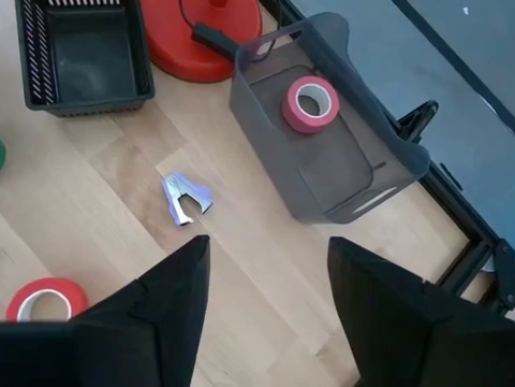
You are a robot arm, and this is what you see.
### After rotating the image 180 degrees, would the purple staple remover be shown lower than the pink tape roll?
No

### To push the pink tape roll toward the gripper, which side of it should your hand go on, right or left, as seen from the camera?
Right

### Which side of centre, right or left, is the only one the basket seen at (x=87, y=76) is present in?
Left

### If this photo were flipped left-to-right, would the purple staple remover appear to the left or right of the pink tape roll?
Right

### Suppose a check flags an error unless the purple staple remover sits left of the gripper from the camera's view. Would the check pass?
Yes

